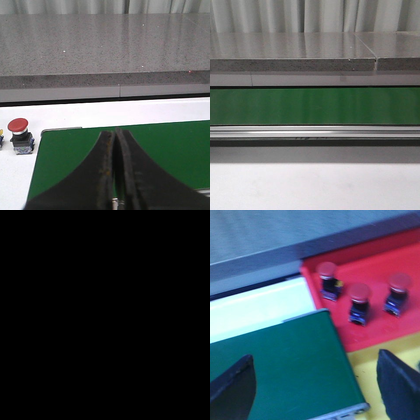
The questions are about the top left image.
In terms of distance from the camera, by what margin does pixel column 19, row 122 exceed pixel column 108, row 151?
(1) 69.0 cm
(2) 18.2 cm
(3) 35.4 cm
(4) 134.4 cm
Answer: 3
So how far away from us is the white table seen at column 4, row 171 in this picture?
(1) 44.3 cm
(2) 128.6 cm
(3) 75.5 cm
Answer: 1
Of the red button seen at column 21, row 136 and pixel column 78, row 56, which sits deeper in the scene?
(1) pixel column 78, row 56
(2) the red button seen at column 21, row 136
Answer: 1
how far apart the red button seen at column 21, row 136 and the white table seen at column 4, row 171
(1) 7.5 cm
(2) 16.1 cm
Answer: 1
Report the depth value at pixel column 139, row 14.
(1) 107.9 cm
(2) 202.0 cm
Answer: 1
